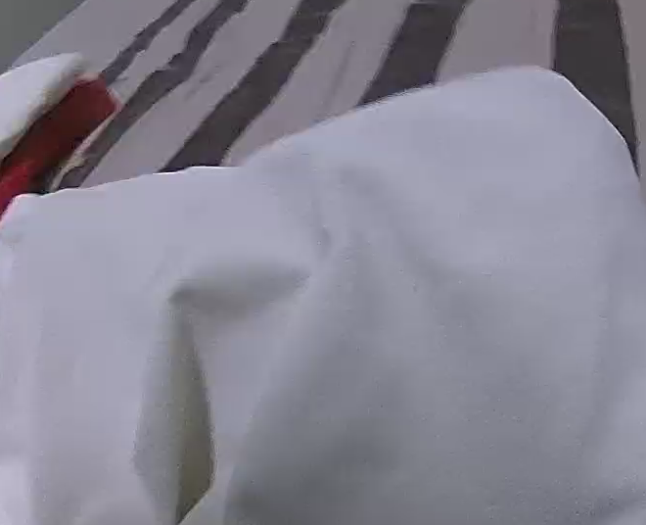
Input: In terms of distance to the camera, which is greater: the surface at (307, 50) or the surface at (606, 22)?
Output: surface at (307, 50)
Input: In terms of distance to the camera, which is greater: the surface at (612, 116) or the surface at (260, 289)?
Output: surface at (612, 116)
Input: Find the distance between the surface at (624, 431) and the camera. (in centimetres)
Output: 12.4
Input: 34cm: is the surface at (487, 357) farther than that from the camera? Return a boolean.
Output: False
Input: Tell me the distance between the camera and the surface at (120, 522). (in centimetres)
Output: 13.8
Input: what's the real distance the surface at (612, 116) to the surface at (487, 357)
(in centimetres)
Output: 17.6
